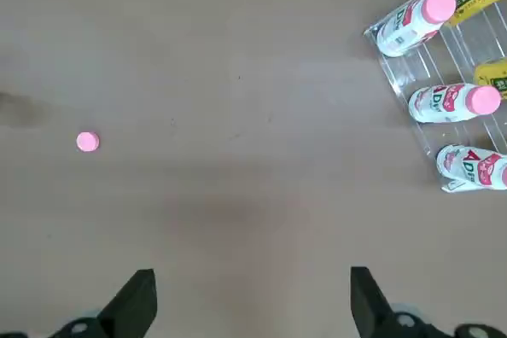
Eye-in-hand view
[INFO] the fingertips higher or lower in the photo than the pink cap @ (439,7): lower
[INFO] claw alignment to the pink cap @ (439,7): 0.224 m to the right; 0.214 m up
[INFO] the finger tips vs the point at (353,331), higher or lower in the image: higher
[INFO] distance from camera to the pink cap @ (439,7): 0.430 m
